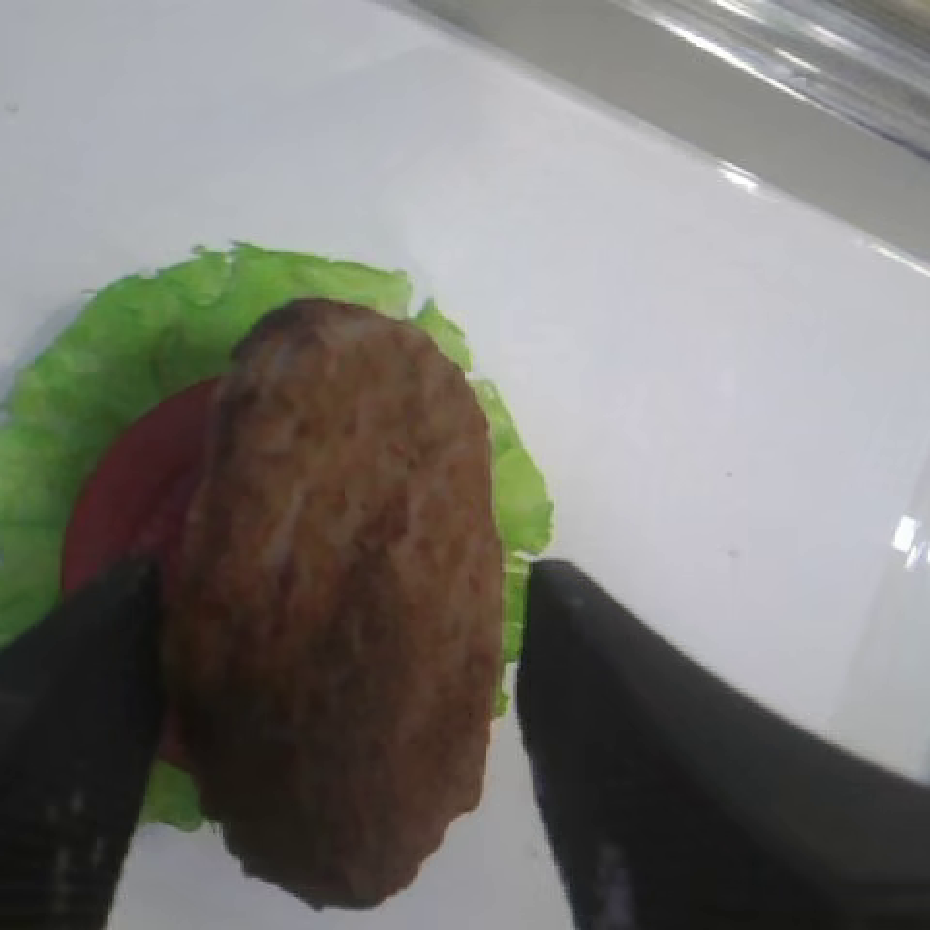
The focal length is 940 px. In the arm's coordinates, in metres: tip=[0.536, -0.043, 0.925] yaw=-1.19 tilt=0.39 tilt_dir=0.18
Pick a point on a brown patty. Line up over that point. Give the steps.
Brown patty: at (341, 582)
Where the gripper would land: (346, 630)
Gap right in the image ≈ -0.001 m
Gap up in the image ≈ 0.007 m
Image right, in the arm's axes = (cos(yaw), sin(yaw)) = (cos(-1.19), sin(-1.19)) = (0.372, -0.928)
Image up, in the arm's axes = (-sin(yaw), cos(yaw)) = (0.928, 0.372)
Move = gap right × image right + gap up × image up = -0.001 × (0.372, -0.928) + 0.007 × (0.928, 0.372) = (0.006, 0.004) m
Target = tip + move = (0.536, -0.043) + (0.006, 0.004) = (0.542, -0.039) m
Distance to move = √(0.006² + 0.004²) = 0.007 m
Lined up to begin with (within 0.02 m)? 0.007 < 0.02, so yes
